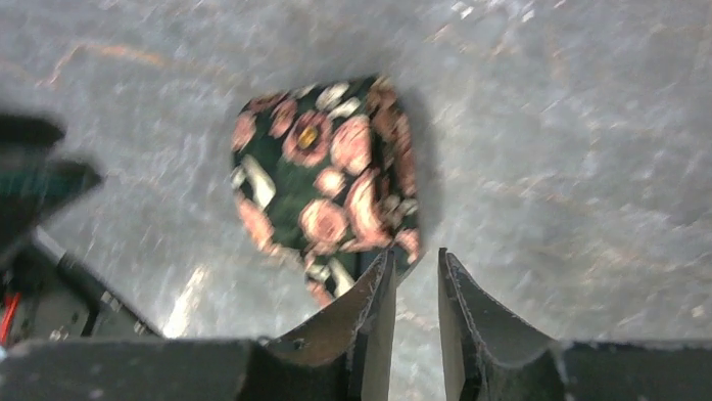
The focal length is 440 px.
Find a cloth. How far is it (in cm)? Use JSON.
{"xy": [325, 182], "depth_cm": 19.7}
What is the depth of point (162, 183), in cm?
29.9
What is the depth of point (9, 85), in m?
0.334
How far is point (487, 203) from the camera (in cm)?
23.3
